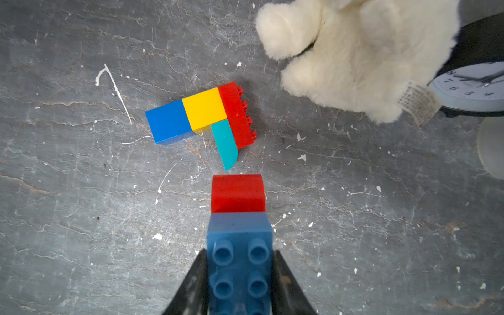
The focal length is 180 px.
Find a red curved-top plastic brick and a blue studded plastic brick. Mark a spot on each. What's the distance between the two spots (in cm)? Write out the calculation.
Red curved-top plastic brick: at (237, 190), depth: about 9.7 cm
Blue studded plastic brick: at (240, 233), depth: about 7.8 cm
Gap across the image: about 1.4 cm
Depth gap = 9.7 - 7.8 = 1.9 cm
Total distance = sqrt(gap across the image^2 + depth gap^2) = sqrt(1.4^2 + 1.9^2) = 2.4 cm
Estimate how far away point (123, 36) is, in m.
0.200
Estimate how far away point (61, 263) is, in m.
0.200
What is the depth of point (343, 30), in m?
0.149
